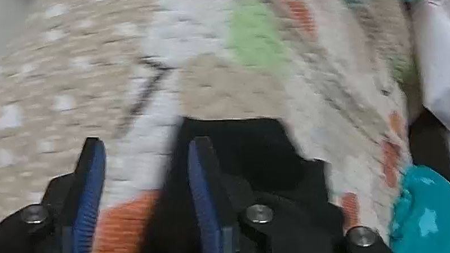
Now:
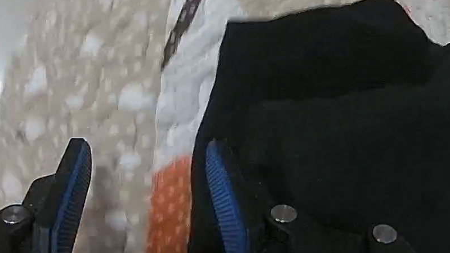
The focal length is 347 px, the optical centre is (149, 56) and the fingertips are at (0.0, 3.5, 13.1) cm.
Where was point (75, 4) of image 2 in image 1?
[52, 63]
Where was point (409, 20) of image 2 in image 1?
[286, 136]
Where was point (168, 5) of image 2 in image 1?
[130, 90]
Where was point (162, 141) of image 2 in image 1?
[111, 190]
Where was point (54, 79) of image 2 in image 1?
[26, 121]
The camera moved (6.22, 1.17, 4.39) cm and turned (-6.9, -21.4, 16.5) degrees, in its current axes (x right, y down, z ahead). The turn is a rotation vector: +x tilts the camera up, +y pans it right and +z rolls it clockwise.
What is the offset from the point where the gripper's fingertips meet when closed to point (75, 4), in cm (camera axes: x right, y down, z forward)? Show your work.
Match in image 1: (52, 63)
Lens distortion: small
Corrected for the turn = (52, 63) rotated by (6.9, 21.4, -16.5) degrees = (182, 30)
Disparity in x = 182 - 75 = 107 px
Pixels from centre = 182 - 149 = 33 px
Depth = (focal length * move right - pixels from centre * move ahead) / disparity = (347 * 6.22 - 33 * 4.39) / 107 = (2158.34 - 144.87) / 107 = 2013.47 / 107 = 18.8 cm
Right of the camera = (x - centre x) * depth / focal length = (75 - 149) * 18.8 / 347 = -4.0 cm
Down from the camera = (y - centre y) * depth / focal length = (4 - 56) * 18.8 / 347 = -2.8 cm
Offset = (right, down, depth) - fingertips = (-4.0, -2.8, 18.8) - (0.0, 3.5, 13.1) = (-4.0, -6.3, 5.7) cm
Would the fingertips close on that exact spot? no
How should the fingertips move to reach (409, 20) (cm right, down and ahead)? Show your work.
Match in image 1: (286, 136)
Lens distortion: too large to triangulate
Estimated depth ≈ 15.6 cm
Right of the camera ≈ 14.8 cm
Down from the camera ≈ -2.0 cm
Offset = (right, down, depth) - fingertips = (14.8, -2.0, 15.6) - (0.0, 3.5, 13.1) = (14.8, -5.5, 2.5) cm
Would the fingertips close on that exact spot? no
